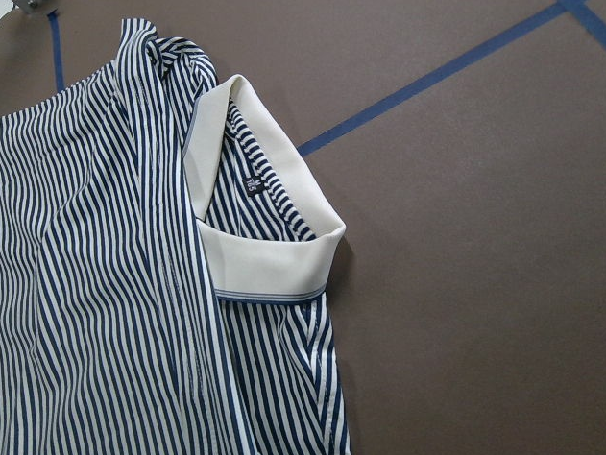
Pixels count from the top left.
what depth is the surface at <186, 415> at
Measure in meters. 0.266
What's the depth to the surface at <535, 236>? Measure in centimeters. 23.8
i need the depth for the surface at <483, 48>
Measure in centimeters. 29.0
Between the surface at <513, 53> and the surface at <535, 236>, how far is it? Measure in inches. 4.9
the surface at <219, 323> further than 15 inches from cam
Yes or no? No.
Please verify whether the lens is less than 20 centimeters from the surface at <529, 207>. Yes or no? No.
